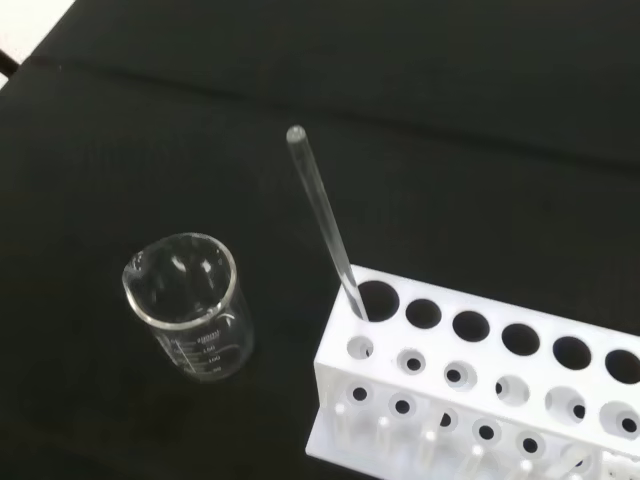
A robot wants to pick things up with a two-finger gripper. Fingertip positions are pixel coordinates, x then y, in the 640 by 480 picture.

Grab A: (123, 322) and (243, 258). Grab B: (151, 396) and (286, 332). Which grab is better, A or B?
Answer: A

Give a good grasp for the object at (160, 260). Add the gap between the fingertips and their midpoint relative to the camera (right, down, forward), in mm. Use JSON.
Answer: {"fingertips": [[125, 330], [253, 271]], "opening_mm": 90, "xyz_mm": [-87, 39, 403]}

